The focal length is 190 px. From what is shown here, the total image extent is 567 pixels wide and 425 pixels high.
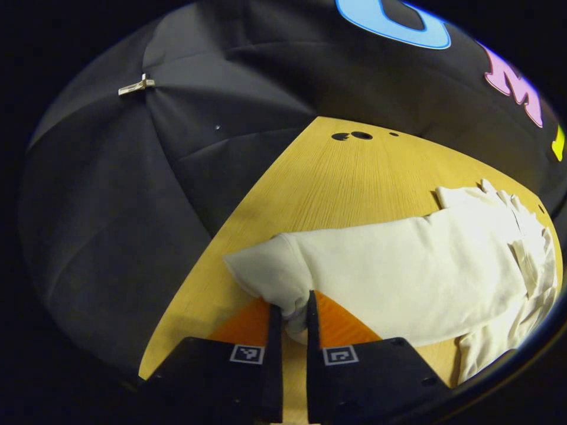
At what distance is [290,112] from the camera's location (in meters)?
0.493

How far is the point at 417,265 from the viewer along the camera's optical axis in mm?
138

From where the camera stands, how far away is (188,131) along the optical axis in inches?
16.36

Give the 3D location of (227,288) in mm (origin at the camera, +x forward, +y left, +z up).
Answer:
(143, 48, -72)

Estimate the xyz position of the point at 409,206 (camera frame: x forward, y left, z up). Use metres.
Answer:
(0.214, -0.169, 0.010)

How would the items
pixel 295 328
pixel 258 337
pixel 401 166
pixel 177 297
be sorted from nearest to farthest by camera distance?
1. pixel 258 337
2. pixel 295 328
3. pixel 177 297
4. pixel 401 166

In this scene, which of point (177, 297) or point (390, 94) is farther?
point (390, 94)

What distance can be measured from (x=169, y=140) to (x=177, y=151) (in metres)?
0.045

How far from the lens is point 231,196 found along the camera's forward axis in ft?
1.937

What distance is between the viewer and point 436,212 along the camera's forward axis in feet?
0.633

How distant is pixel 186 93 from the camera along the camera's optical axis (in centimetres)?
34.8

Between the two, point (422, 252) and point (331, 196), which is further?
point (331, 196)

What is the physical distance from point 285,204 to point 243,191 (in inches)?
16.04

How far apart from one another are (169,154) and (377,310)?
1.786 ft

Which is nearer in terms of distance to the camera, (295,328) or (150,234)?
(295,328)

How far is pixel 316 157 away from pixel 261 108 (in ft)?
0.992

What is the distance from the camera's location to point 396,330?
0.306 feet

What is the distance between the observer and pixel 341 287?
0.130 m

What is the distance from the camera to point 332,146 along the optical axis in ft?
1.140

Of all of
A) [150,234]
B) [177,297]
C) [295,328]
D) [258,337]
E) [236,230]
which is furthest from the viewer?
[150,234]

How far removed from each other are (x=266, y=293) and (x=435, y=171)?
399 mm

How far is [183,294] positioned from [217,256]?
5.5 centimetres

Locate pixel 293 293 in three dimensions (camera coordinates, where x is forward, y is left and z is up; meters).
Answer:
(0.115, -0.006, -0.060)
